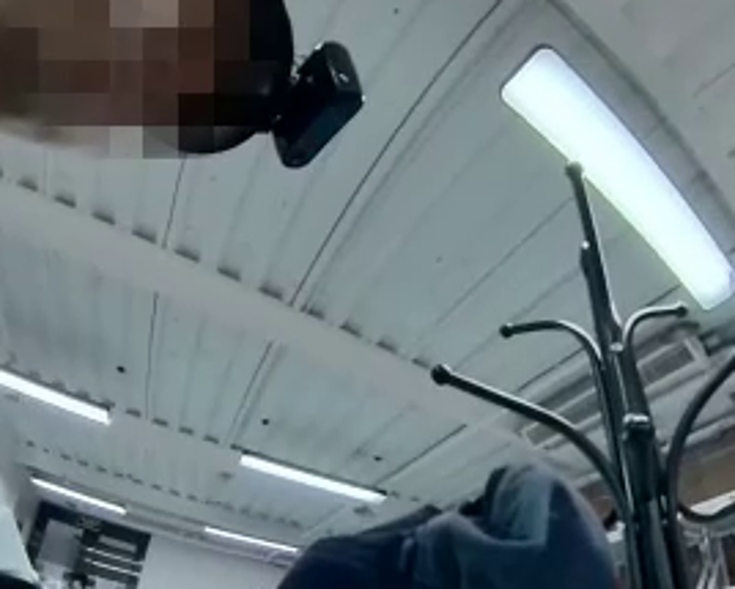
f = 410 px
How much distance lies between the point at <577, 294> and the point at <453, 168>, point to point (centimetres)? 91.3 centimetres
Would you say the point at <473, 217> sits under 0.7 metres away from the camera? No
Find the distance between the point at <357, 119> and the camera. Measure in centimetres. 166.0 centimetres
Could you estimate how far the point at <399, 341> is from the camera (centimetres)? 245.9 centimetres
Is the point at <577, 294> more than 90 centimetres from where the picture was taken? Yes
